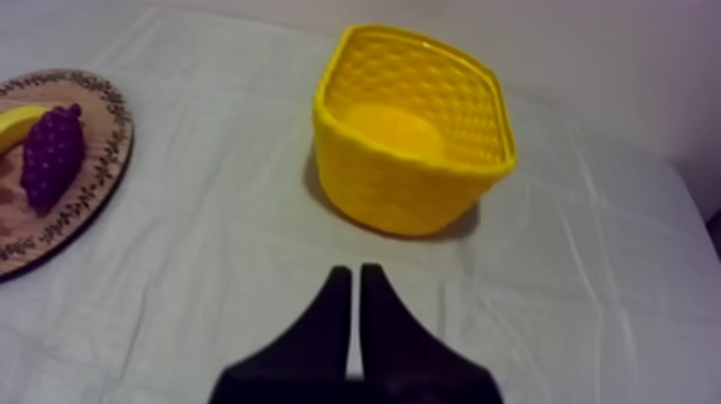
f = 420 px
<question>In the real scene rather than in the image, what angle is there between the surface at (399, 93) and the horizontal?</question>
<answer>around 81°</answer>
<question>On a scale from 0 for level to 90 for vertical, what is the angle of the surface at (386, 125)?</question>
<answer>around 4°</answer>
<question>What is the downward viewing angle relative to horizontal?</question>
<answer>around 48°</answer>
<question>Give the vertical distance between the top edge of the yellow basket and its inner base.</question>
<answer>around 4.1 inches</answer>
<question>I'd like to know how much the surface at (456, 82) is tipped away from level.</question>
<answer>around 80°</answer>
